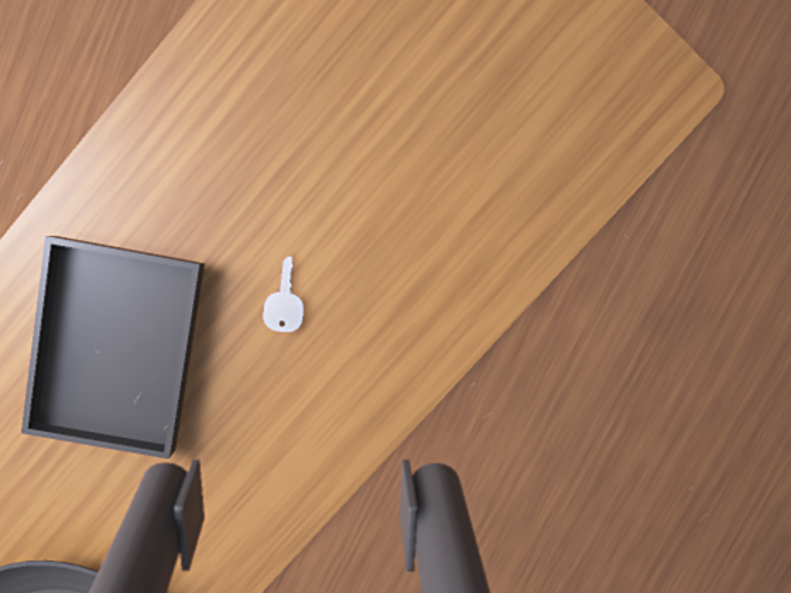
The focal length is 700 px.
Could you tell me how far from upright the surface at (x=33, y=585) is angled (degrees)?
67
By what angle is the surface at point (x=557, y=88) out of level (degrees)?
0
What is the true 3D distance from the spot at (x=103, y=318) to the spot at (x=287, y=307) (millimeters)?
110
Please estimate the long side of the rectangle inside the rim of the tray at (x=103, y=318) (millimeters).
110
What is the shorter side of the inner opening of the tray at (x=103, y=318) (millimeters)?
81
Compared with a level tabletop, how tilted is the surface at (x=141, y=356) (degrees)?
0
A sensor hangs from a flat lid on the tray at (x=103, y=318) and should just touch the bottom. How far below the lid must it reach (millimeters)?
14
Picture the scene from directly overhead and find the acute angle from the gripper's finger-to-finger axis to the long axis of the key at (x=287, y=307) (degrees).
83
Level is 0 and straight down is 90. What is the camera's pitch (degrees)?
83
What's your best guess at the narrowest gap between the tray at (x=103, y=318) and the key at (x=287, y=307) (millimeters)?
39
